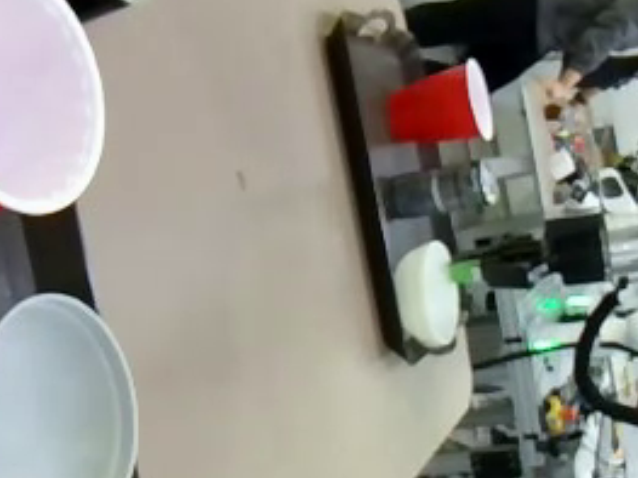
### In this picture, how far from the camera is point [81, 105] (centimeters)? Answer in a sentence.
In this image, the depth of point [81, 105] is roughly 33.7 cm.

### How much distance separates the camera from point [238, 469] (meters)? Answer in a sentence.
The depth of point [238, 469] is 0.626 m.

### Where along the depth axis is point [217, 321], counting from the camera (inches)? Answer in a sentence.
Along the camera's viewing axis, point [217, 321] is 25.1 in out.

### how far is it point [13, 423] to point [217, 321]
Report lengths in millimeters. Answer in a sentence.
The vector from point [13, 423] to point [217, 321] has a length of 246 mm.

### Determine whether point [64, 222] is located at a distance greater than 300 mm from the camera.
Yes

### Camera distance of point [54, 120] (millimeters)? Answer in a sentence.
In this image, the depth of point [54, 120] is roughly 337 mm.

